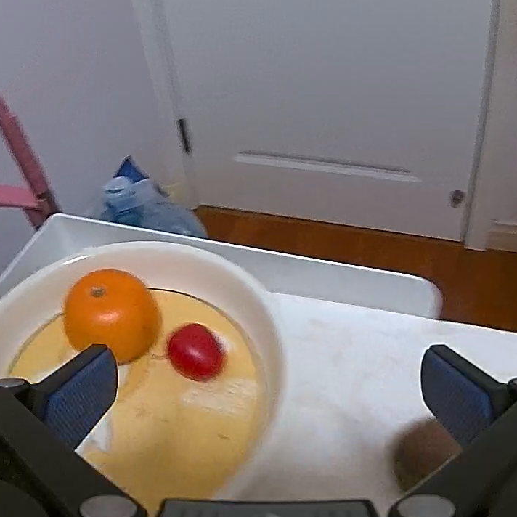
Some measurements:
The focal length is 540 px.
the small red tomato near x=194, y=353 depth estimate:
30 cm
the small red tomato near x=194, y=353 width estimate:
3 cm
